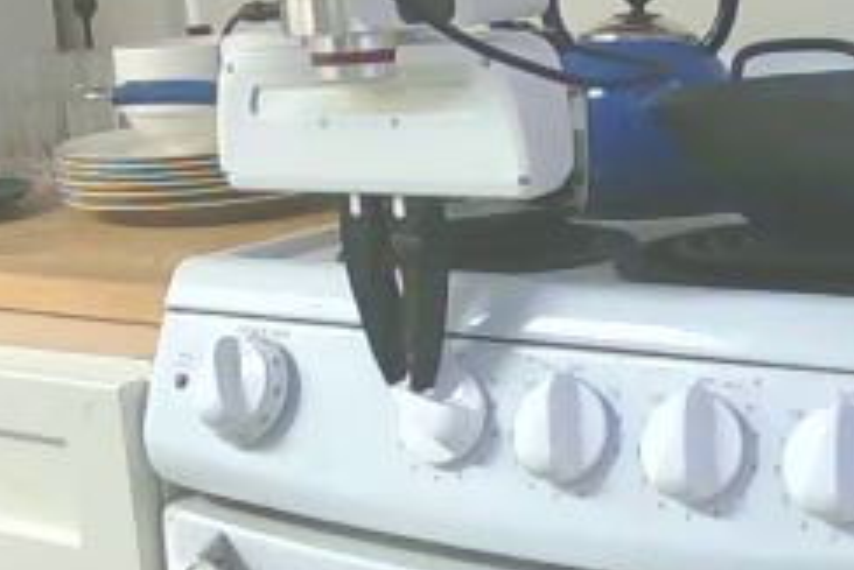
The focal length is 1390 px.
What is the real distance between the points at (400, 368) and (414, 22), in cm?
17.8
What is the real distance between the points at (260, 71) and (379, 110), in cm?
7.7
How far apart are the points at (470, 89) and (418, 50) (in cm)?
2.9
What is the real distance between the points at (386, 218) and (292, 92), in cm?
8.0
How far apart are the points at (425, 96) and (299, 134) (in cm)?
8.1
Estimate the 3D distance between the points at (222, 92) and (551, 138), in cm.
19.2
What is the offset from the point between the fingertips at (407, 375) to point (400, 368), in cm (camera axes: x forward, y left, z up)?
-1.3, 0.2, 0.5
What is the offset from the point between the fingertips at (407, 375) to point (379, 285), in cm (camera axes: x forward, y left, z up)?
-1.4, 1.2, 4.7
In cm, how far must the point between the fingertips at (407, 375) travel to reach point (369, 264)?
6.1
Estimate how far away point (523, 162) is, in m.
0.616
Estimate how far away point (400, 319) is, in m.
0.679
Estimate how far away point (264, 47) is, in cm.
69.1
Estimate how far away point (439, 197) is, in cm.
67.2
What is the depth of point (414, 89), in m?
0.647
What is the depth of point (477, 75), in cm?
62.1
